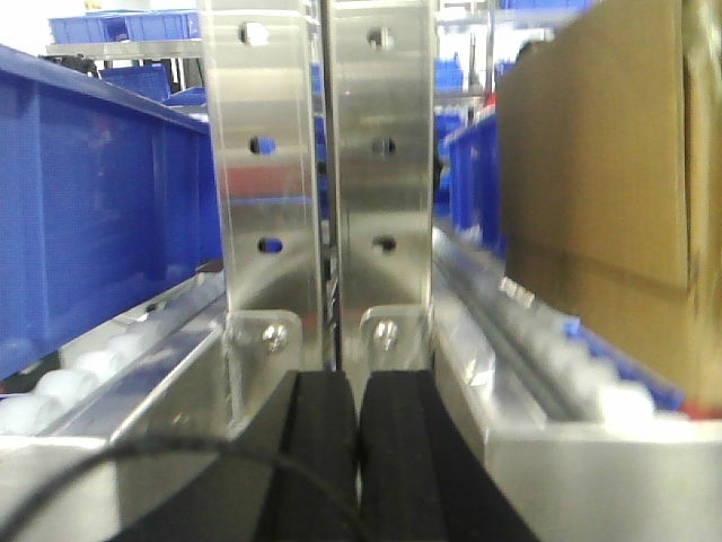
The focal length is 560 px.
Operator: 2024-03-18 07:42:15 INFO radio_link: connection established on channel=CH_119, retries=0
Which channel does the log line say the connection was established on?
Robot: CH_119
Operator: Between the side bin at (103, 226) and the point at (677, 108), what's closest to the camera?
Robot: The point at (677, 108)
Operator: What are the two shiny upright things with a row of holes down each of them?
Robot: Perforated metal posts
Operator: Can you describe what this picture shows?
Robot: A close-up, low view of metal racking with perforated uprights and white rollers, with a blue plastic bin on the left, a brown cardboard box on the right and more blue bins on shelves behind.
Operator: Find the distance between the point at (354, 320) and the camera.
Robot: 11.4 in
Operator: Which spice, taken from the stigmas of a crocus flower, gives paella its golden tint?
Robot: Saffron
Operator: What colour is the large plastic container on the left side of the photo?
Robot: It is blue.
